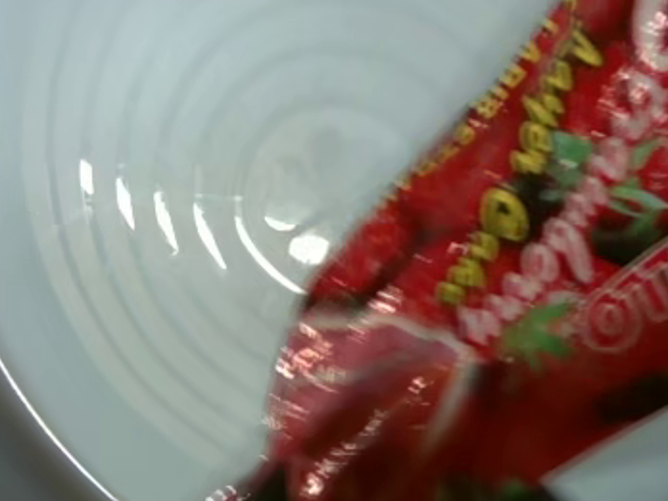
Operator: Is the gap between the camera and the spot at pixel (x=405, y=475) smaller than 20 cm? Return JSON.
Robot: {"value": true}
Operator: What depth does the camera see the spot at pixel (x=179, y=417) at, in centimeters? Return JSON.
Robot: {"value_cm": 11.9}
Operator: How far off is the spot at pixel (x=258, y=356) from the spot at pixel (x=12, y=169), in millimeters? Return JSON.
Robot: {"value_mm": 55}
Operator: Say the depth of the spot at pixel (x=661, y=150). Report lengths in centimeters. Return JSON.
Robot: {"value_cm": 6.8}
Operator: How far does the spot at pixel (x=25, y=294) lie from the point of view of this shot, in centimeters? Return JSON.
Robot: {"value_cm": 12.3}
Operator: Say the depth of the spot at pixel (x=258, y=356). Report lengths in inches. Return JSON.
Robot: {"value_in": 4.3}
